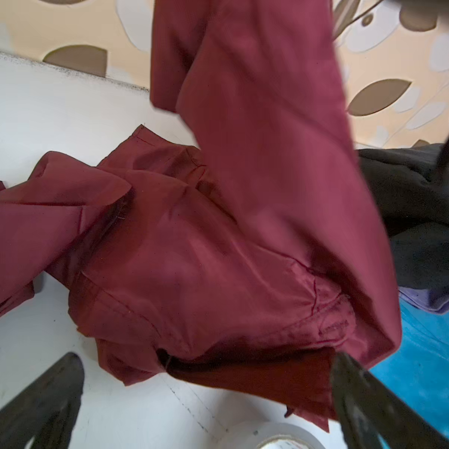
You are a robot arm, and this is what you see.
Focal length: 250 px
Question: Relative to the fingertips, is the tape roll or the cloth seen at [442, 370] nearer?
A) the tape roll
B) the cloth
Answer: A

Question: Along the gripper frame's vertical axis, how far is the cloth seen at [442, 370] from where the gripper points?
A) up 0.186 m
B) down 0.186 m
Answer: B

